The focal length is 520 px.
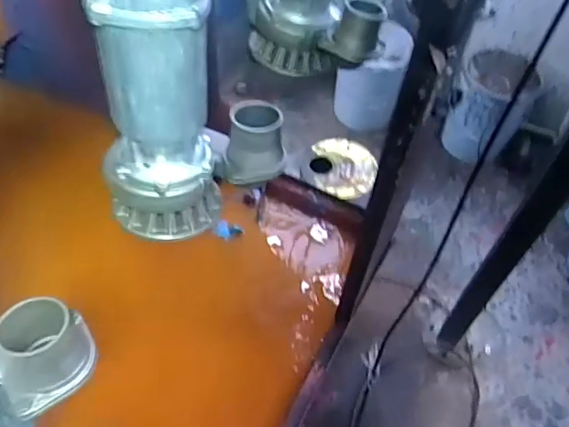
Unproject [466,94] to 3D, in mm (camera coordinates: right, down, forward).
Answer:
(708, -461, 2017)

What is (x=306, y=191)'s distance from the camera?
1.380 meters

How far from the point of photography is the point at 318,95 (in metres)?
2.241

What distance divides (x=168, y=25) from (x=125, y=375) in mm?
896

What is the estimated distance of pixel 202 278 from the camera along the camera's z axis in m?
1.273

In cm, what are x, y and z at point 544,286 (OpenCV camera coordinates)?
(93.7, 26.2, 186.5)

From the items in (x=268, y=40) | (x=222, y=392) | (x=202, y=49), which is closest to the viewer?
(x=202, y=49)

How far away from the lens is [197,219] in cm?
77.2

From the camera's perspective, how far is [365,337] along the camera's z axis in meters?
1.635

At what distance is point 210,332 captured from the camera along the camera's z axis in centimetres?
124.3

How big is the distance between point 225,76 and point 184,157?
1.635m

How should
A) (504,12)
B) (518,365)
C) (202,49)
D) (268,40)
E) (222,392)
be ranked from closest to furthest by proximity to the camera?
(202,49), (268,40), (222,392), (518,365), (504,12)

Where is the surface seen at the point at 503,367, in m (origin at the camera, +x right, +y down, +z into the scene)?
(0.709, 0.500, 1.680)

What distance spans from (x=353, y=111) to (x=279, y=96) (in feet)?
1.175

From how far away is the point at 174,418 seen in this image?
3.900 ft

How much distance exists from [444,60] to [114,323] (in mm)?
973

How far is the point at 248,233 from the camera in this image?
1391 mm

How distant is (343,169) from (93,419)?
100.8cm

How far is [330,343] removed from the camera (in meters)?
1.142

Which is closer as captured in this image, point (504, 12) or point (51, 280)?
point (51, 280)

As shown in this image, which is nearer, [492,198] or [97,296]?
[97,296]

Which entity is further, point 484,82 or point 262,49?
point 484,82

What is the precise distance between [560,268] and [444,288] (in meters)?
0.456
